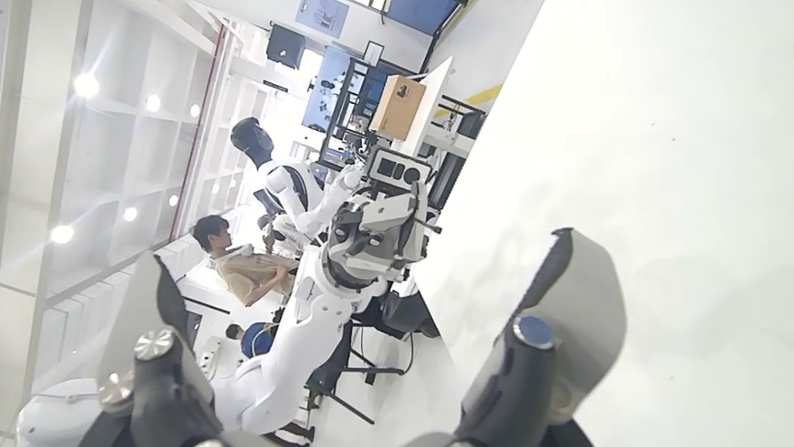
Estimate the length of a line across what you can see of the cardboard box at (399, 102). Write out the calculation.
True span ≈ 33.1 cm
Opposite edges: (387, 136), (408, 78)
Span in the image = √((408 - 387)² + (136 - 78)²) = 62 px
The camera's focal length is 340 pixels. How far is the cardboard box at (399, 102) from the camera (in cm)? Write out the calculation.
Distance = focal length · true span / span in the image = 340 · 33.1 / 62 = 181.5 cm
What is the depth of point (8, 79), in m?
2.827
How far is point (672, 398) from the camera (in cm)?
18.2
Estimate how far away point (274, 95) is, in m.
5.034
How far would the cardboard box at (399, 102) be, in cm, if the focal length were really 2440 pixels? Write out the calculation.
Distance = focal length · true span / span in the image = 2440 · 33.1 / 62 = 1302.6 cm
